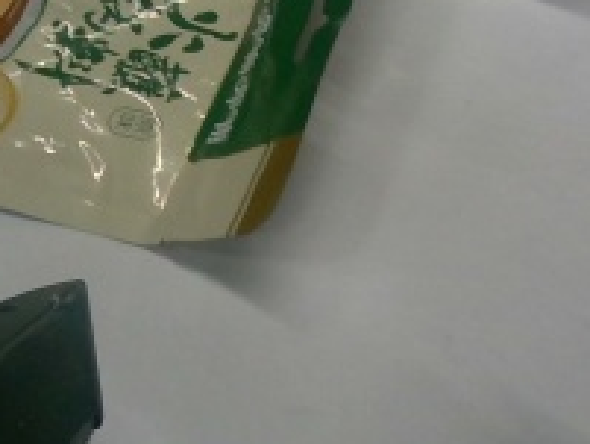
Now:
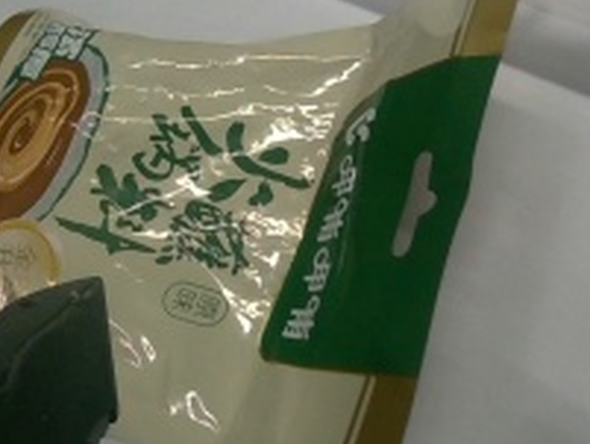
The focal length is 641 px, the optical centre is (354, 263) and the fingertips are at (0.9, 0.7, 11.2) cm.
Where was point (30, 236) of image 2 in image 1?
out of view
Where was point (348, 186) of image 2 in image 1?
[264, 29]
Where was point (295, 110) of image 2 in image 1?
out of view
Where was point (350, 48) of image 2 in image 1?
out of view
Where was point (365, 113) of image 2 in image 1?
out of view
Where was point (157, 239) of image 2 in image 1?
[103, 76]
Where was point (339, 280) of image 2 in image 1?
[252, 95]
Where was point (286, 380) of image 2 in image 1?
[206, 169]
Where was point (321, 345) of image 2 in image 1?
[235, 139]
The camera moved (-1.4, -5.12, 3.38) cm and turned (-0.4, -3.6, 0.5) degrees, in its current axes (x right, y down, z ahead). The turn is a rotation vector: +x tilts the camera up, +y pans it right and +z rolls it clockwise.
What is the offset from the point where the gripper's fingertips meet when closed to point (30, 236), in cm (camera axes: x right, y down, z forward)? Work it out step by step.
Same point in image 1: out of view, so can't triangulate
Estimated depth: about 16.5 cm
Right of the camera = (x - centre x) * depth / focal length = (30 - 354) * 16.5 / 641 = -8.3 cm
Down from the camera = (y - centre y) * depth / focal length = (236 - 263) * 16.5 / 641 = -0.7 cm
From the fingertips = (right, down, depth) - fingertips = (-8.3, -0.7, 16.5) - (0.9, 0.7, 11.2) = (-9.2, -1.4, 5.3) cm
If I closed now, would that point be between the fingertips? no
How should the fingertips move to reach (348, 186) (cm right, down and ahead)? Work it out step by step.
Same point in image 1: (264, 29)
Lens distortion: small
Without the rotation = (264, 29) rotated by (0.4, 3.6, -0.5) degrees = (303, 26)
Shift in y = 26 - 186 = -160 px
Pixels from centre = 26 - 263 = -237 px
Depth = (focal length * move down - pixels from centre * move ahead) / shift = (641 * (-5.12) - (-237) * 3.38) / (-160) = (-3281.92 - (-801.06)) / (-160) = -2480.86 / (-160) = 15.5 cm
Right of the camera = (x - centre x) * depth / focal length = (348 - 354) * 15.5 / 641 = -0.1 cm
Down from the camera = (y - centre y) * depth / focal length = (186 - 263) * 15.5 / 641 = -1.9 cm
From the fingertips = (right, down, depth) - fingertips = (-0.1, -1.9, 15.5) - (0.9, 0.7, 11.2) = (-1.0, -2.6, 4.3) cm
If I closed now, would that point be between the fingertips? no
